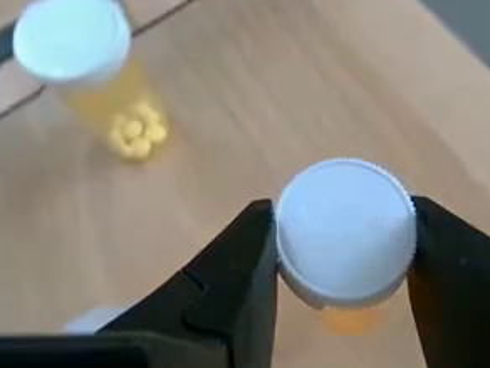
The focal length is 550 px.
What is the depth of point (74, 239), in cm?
17.1
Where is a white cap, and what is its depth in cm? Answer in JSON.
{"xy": [343, 210], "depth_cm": 10.0}
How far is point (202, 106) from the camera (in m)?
0.19
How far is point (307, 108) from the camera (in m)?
0.19
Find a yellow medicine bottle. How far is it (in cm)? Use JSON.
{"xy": [71, 29], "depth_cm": 12.9}
